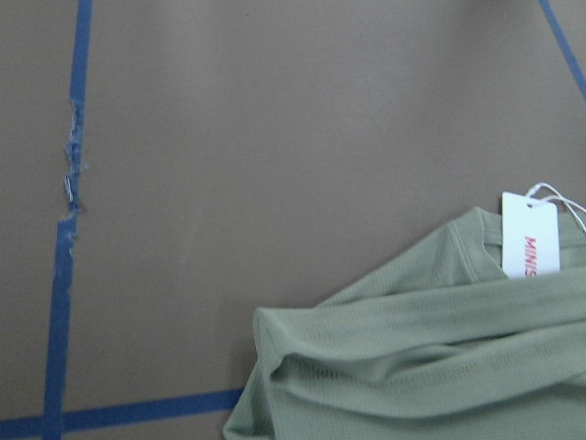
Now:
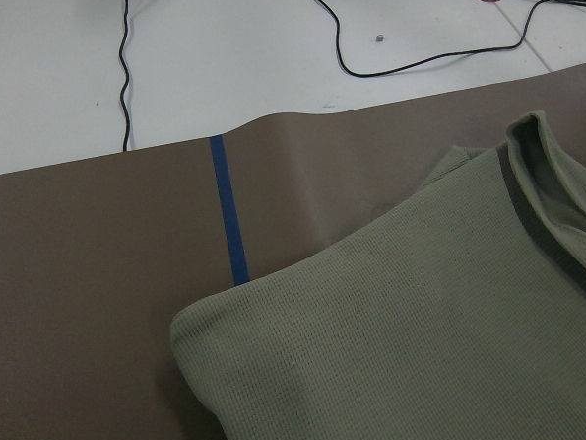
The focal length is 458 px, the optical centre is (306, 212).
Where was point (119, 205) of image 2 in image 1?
out of view
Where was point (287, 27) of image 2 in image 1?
out of view
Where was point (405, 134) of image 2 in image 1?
out of view
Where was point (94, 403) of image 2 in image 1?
out of view
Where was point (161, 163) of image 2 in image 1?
out of view
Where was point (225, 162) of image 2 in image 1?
out of view
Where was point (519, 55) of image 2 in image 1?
out of view
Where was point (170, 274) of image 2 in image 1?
out of view
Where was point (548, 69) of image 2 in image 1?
out of view
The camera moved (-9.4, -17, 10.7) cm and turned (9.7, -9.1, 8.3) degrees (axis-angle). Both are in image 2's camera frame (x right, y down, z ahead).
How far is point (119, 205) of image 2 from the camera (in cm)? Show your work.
In image 1: out of view, so can't triangulate
Depth by eye ≈ 32.8 cm
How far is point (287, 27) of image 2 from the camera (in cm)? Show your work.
In image 1: out of view, so can't triangulate
Depth by eye ≈ 61.2 cm
